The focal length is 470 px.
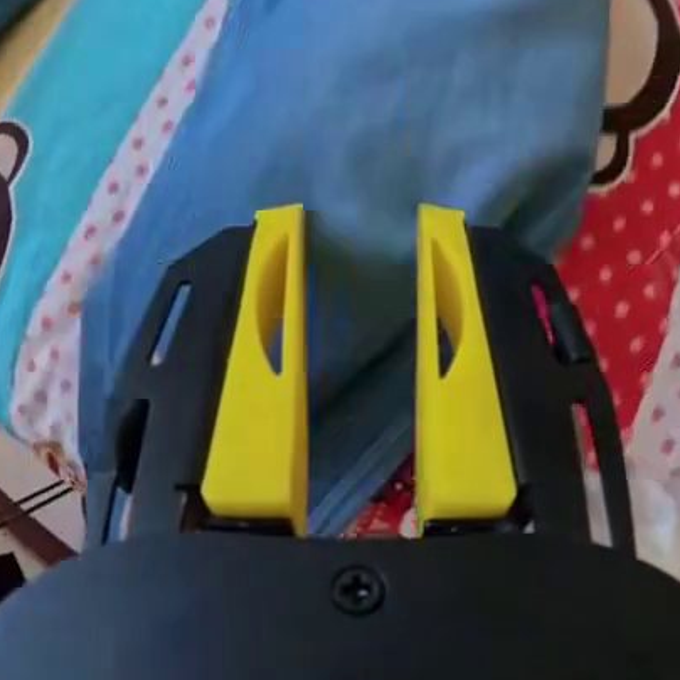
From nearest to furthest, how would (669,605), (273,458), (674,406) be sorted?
(669,605)
(273,458)
(674,406)

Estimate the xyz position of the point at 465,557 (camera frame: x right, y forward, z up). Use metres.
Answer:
(0.014, 0.054, -0.027)

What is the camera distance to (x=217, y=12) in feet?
0.81

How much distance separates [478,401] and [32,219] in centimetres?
29.7

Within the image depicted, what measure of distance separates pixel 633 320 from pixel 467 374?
0.612 feet

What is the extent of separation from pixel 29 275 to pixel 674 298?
0.37 m

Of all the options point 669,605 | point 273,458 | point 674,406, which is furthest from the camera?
point 674,406

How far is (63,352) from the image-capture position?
26.1 centimetres

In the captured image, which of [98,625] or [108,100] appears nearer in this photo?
[98,625]

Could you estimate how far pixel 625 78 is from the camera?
0.683 feet

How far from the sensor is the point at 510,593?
51 millimetres

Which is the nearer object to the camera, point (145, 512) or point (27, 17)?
point (145, 512)

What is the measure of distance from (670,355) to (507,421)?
0.658 feet

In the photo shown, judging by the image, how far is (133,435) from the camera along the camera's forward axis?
76 mm

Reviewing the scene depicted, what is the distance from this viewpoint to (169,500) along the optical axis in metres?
0.07

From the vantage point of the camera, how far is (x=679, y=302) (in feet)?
0.69

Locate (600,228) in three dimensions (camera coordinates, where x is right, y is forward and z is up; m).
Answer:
(0.134, 0.217, 0.052)

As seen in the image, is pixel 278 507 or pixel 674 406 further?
pixel 674 406

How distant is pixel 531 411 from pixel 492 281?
1.19 inches

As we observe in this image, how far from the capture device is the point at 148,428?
74 millimetres

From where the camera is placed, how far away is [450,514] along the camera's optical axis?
0.219ft

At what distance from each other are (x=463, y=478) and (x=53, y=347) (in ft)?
0.89

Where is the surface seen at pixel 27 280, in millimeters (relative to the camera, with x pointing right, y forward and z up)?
(-197, 262, 28)
